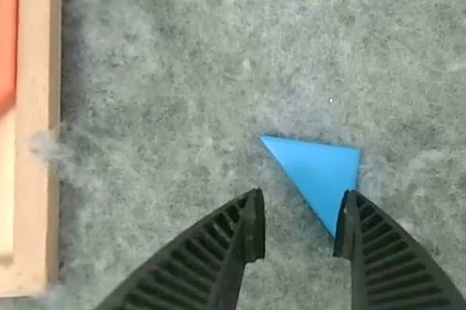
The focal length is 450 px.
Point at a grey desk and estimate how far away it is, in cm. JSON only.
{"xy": [447, 16], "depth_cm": 17.0}
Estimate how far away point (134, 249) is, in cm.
14.6
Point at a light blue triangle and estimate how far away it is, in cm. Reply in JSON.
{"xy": [318, 166], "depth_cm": 15.0}
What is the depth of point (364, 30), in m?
0.17
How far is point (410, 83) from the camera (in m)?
0.17
